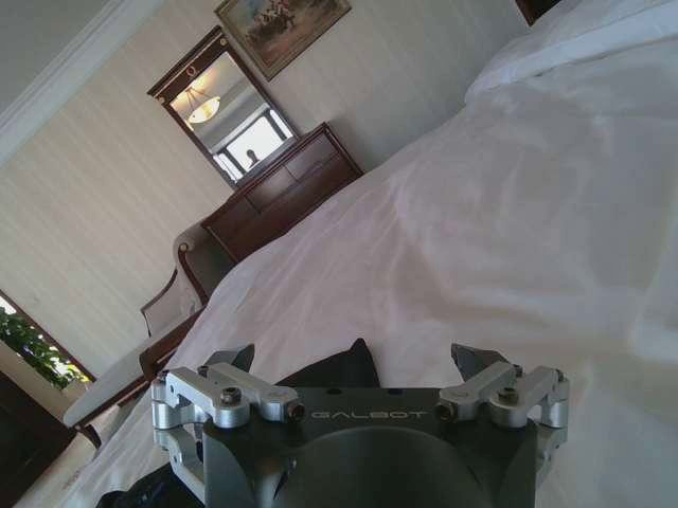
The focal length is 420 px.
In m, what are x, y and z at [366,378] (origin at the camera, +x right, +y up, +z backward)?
(0.027, -0.102, -0.351)

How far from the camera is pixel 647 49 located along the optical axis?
1.704ft

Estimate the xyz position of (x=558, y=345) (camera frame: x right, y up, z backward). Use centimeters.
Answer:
(14.0, -5.5, -25.7)

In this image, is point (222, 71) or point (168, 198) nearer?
point (222, 71)

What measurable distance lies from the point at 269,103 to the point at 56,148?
180.3 cm

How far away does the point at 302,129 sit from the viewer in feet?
10.609

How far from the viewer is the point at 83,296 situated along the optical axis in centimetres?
375.6

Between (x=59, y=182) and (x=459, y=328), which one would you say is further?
(x=59, y=182)

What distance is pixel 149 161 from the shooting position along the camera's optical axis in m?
3.357

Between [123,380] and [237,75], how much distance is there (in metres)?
2.479

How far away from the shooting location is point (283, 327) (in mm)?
585

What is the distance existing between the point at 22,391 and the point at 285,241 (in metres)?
4.513

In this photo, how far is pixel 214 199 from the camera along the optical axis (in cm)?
343.5

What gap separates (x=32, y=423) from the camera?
161.20 inches

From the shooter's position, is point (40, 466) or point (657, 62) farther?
point (40, 466)

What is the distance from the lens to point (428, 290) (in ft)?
1.344

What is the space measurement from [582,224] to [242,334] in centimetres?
52.3

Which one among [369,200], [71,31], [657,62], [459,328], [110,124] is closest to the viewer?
[459,328]

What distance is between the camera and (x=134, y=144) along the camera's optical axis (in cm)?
331.9

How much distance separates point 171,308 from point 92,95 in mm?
1808

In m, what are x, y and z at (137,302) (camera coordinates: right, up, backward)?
(-1.784, -0.402, -3.752)

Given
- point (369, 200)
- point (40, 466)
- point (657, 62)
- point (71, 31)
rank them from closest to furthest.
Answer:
1. point (657, 62)
2. point (369, 200)
3. point (71, 31)
4. point (40, 466)

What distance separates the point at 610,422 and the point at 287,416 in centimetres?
16.3
